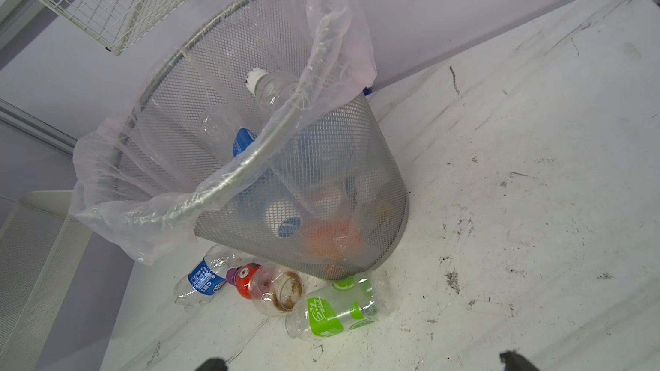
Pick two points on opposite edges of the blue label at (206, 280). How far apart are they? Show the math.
Actual size ≈ 5.4 cm
Endpoints: (194, 269), (217, 291)
Size in pixels = sqrt((217 - 194)^2 + (291 - 269)^2) = 32 px
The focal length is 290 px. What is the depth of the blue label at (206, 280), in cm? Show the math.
Depth = focal length * actual size / size in pixels = 290 * 5.4 / 32 = 48.9 cm
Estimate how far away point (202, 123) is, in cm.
37.8
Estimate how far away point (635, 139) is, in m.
0.346
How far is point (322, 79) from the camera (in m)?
0.200
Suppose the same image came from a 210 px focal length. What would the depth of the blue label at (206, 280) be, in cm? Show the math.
Depth = focal length * actual size / size in pixels = 210 * 5.4 / 32 = 35.4 cm
